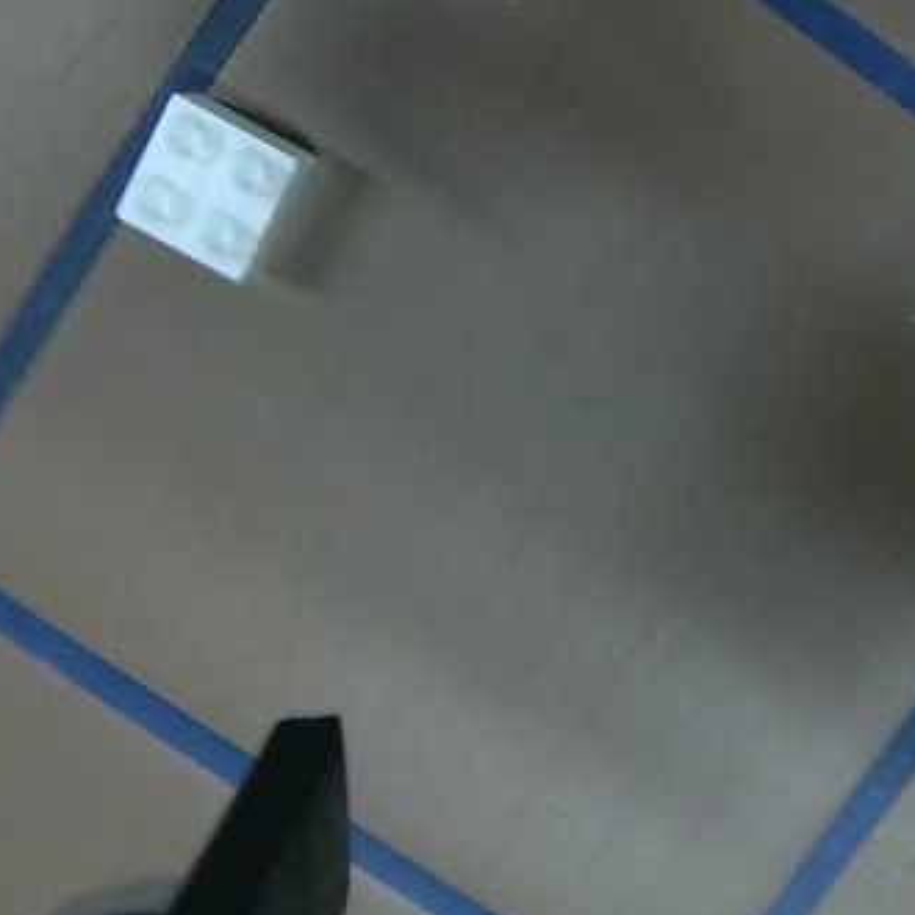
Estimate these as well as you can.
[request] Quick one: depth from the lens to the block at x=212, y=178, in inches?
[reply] approx. 11.7 inches
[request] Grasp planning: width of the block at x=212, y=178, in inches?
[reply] approx. 1.4 inches
